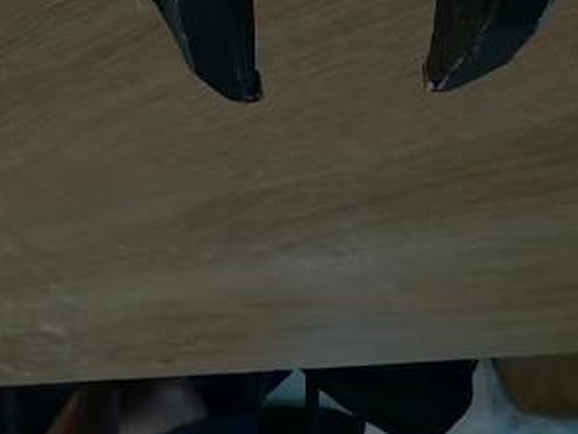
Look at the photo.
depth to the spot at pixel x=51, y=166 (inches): 11.1
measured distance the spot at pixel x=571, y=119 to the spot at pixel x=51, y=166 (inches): 7.0
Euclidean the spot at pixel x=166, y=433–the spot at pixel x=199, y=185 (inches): 28.6
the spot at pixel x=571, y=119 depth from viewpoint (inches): 8.4
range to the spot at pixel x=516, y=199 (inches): 9.9
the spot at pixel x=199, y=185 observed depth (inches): 10.9
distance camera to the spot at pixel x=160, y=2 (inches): 3.2
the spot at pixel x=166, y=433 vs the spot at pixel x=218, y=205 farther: spot at pixel x=166, y=433
